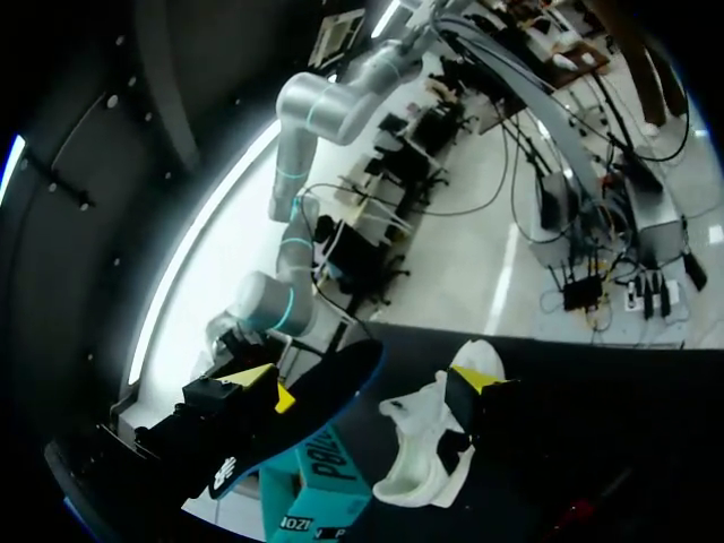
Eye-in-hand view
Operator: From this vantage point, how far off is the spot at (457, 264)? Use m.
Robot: roughly 1.91 m
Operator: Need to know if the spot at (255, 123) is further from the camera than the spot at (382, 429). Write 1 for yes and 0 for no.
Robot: 1
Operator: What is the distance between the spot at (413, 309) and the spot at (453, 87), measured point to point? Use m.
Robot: roughly 5.17 m
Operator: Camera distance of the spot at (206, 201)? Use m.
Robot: roughly 2.37 m
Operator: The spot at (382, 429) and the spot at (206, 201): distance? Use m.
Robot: roughly 3.01 m
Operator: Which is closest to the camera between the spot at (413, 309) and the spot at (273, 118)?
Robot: the spot at (413, 309)
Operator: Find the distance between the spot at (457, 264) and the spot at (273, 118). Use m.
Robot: roughly 3.21 m
